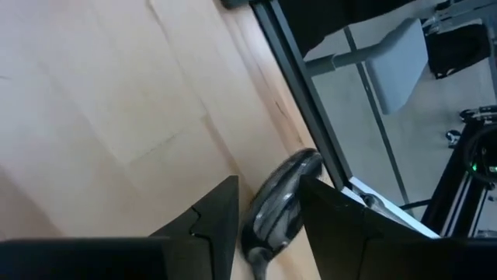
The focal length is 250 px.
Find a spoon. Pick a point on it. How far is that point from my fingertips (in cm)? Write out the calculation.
Where the fingertips would meet: at (273, 186), depth ≈ 11.0 cm
Spoon: at (281, 204), depth ≈ 11.8 cm
Forward = object depth - fingertip depth = 11.8 - 11.0 = 0.8 cm
Right of the fingertips ≈ 0.5 cm
Down from the fingertips ≈ 1.0 cm
Total distance = √(forward² + right² + down²) = √(0.8² + 0.5² + 1.0²) = 1.4 cm
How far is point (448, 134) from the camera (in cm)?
238.4
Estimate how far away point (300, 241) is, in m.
0.159
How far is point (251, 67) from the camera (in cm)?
13.9
